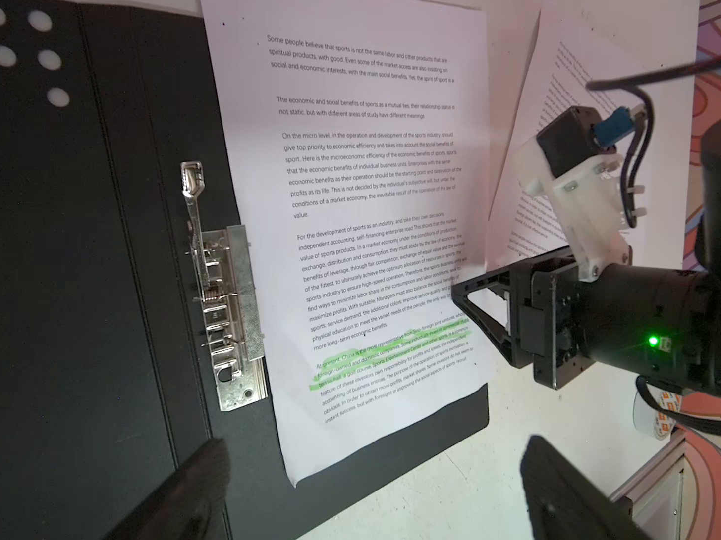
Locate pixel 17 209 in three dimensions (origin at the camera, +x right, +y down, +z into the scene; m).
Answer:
(-0.155, -0.026, 0.155)

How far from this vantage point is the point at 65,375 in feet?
0.55

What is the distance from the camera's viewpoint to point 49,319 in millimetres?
163

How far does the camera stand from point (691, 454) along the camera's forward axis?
1.871 feet

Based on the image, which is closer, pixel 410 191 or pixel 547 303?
pixel 547 303

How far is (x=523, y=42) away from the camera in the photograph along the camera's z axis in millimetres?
296

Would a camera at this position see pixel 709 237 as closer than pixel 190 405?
Yes

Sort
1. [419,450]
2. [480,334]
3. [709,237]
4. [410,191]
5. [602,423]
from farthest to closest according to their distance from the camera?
1. [602,423]
2. [480,334]
3. [419,450]
4. [410,191]
5. [709,237]

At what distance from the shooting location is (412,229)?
25.6 centimetres

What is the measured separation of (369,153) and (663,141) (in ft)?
1.50

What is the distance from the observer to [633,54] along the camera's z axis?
382mm

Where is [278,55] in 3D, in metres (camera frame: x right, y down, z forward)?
(-0.048, -0.119, 0.200)

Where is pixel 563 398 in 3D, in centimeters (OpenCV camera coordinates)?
(23.7, 14.0, 38.0)

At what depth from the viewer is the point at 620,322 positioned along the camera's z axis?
175mm

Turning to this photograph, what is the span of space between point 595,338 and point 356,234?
15.7cm

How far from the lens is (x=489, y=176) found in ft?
0.96

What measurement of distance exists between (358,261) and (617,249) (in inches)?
6.43

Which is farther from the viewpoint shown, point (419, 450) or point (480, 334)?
point (480, 334)

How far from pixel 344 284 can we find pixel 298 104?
0.11 metres

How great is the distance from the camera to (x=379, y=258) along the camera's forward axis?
0.24 meters

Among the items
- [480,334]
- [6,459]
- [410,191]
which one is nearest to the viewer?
[6,459]

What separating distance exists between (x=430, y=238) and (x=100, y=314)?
0.704 ft

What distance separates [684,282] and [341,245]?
0.19 m
